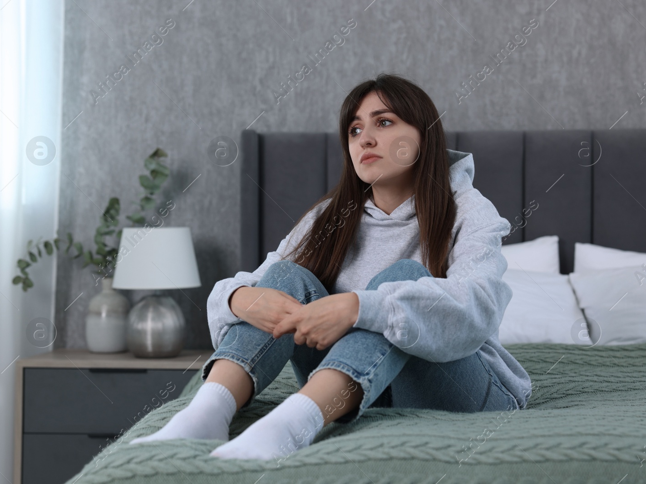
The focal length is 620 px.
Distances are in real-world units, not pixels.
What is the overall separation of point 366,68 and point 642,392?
1.65 meters

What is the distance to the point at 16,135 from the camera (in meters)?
2.28

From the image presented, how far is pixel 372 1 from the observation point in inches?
99.5

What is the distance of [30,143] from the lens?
2.39 m

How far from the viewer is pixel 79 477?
2.65 feet

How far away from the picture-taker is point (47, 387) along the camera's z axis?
2154 millimetres

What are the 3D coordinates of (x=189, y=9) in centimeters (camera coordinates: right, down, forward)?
(-56, -97, 257)

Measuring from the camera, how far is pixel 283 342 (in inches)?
42.9

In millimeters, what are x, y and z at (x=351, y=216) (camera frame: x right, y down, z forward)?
(66, -59, 1419)

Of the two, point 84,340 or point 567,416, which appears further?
point 84,340

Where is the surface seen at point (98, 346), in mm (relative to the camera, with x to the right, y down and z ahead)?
(-848, 396, 2321)

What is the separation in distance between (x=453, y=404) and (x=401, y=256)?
36 centimetres

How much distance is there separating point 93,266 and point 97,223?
0.60ft

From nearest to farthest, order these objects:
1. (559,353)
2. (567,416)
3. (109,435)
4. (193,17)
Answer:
(567,416) → (559,353) → (109,435) → (193,17)

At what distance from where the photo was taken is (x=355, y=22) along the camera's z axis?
2.52 meters

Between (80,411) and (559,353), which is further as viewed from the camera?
(80,411)

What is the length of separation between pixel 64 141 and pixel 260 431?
2140 mm

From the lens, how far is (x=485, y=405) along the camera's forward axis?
1.14 metres

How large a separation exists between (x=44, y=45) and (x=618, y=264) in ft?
7.61

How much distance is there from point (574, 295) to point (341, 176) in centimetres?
100

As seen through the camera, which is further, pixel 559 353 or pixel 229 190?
pixel 229 190

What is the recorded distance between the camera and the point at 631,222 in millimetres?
2285

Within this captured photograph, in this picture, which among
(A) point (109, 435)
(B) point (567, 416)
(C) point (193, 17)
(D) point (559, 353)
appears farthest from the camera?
(C) point (193, 17)
